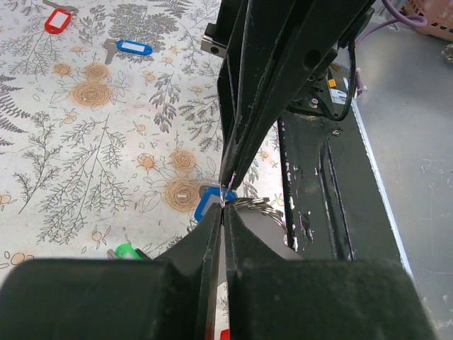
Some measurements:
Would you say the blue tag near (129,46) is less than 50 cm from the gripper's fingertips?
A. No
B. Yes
B. Yes
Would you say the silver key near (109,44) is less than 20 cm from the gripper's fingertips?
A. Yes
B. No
B. No
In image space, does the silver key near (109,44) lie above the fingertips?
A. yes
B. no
A. yes
